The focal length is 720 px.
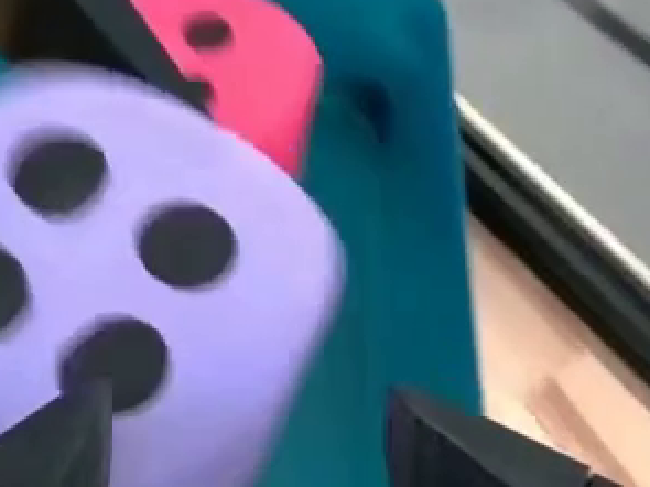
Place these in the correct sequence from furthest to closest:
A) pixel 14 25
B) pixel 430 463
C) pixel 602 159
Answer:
pixel 602 159 > pixel 14 25 > pixel 430 463

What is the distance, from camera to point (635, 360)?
0.312 metres

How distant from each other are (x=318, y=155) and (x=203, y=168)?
21.1 centimetres

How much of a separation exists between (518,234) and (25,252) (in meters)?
0.249

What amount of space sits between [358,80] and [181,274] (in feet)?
0.786

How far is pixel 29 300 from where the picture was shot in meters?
0.109

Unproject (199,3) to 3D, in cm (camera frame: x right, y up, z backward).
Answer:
(-4.4, 8.3, -24.8)

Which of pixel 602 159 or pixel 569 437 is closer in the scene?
pixel 569 437

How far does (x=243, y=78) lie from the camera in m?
0.231

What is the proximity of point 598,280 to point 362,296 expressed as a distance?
0.094 metres

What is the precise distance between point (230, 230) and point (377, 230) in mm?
201

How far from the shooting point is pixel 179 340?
0.362 feet

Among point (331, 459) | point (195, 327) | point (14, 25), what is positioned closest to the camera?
point (195, 327)

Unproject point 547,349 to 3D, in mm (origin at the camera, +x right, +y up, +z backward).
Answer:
(87, -43, -306)

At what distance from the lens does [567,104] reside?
176.4 centimetres

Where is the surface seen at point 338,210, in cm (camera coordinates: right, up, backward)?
(0.4, 1.4, -32.0)

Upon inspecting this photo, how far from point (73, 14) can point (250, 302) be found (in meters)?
0.068

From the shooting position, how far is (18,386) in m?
0.102

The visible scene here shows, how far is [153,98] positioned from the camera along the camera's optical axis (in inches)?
5.13

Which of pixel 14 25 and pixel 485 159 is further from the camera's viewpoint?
pixel 485 159

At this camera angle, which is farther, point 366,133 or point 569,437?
point 366,133

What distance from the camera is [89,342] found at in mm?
107

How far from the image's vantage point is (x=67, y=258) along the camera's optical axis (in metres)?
0.113
